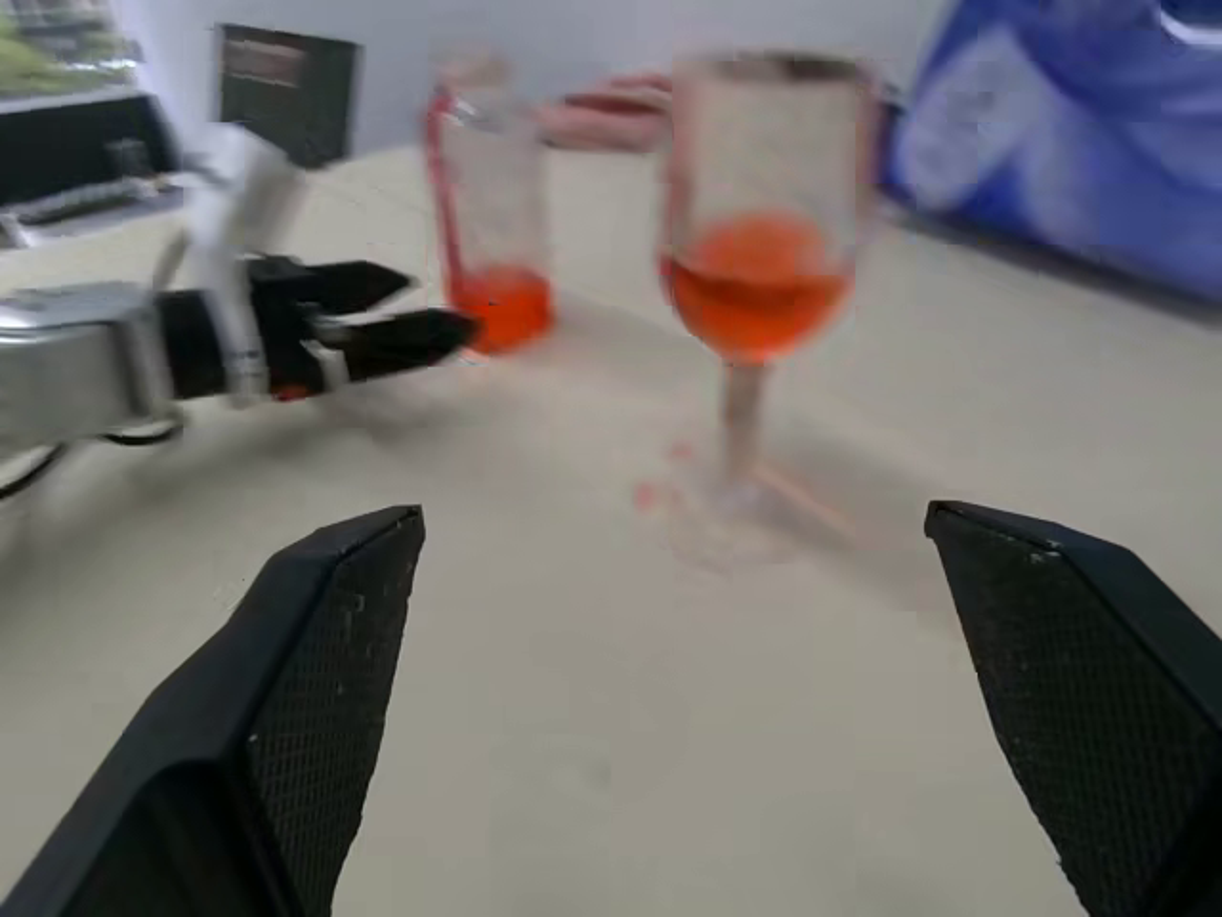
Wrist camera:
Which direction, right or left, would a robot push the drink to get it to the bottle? left
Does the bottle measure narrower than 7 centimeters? yes
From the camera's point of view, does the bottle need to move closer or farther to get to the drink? closer
